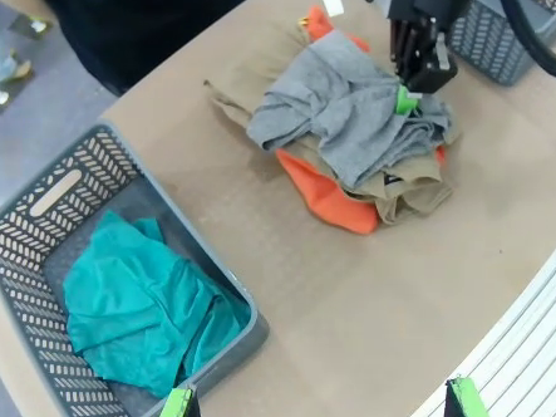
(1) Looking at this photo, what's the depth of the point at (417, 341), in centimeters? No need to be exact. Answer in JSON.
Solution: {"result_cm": 47}
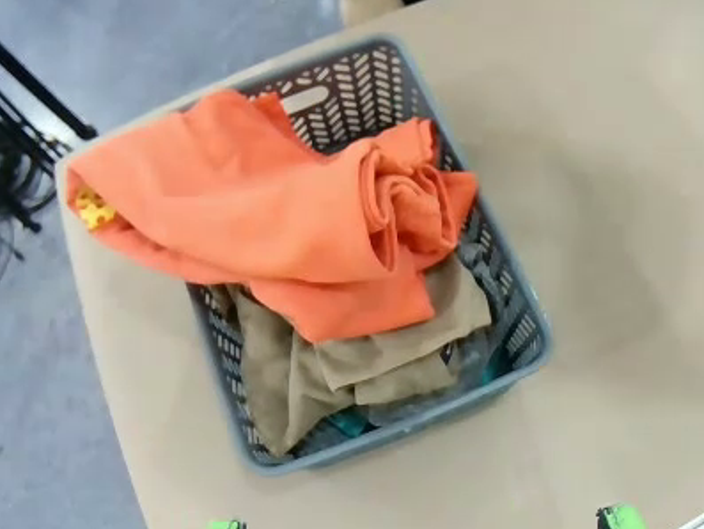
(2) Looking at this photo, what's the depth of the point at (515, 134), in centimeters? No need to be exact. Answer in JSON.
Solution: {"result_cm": 61}
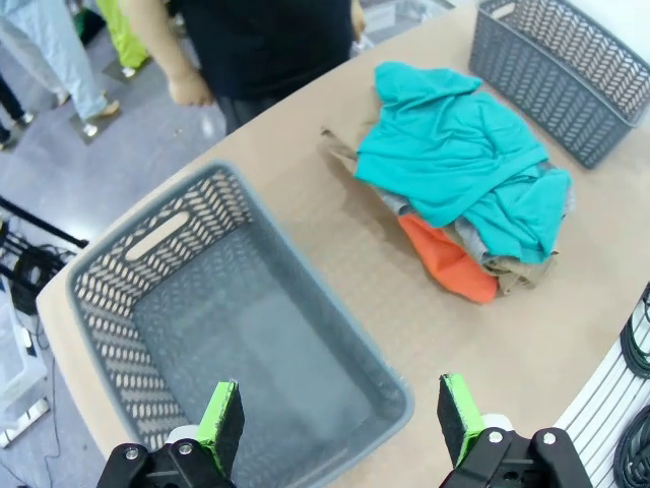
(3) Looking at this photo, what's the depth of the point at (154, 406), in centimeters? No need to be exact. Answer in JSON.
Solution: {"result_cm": 34}
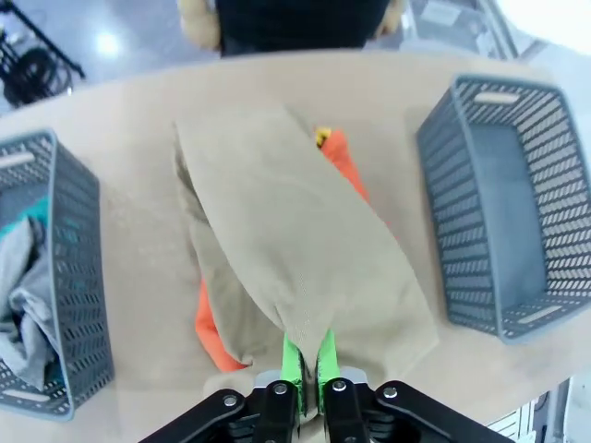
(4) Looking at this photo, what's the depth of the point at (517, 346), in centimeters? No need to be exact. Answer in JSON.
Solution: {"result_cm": 42}
